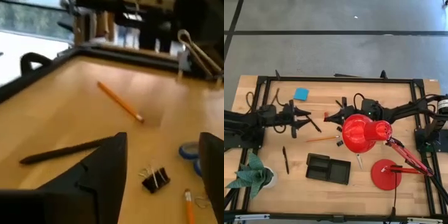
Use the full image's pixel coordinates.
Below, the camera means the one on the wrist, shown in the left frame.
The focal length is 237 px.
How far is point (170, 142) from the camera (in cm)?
38.6
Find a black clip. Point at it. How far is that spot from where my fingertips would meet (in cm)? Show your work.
Where the fingertips would meet: pixel (161, 144), depth ≈ 11.0 cm
Black clip: pixel (155, 179), depth ≈ 29.6 cm
Ahead = object depth - fingertip depth = 29.6 - 11.0 = 18.6 cm
Right of the fingertips ≈ 0.9 cm
Down from the fingertips ≈ 7.7 cm
Total distance = √(ahead² + right² + down²) = √(18.6² + 0.9² + 7.7²) = 20.2 cm
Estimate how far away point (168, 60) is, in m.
0.731
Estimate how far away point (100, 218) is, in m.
0.062
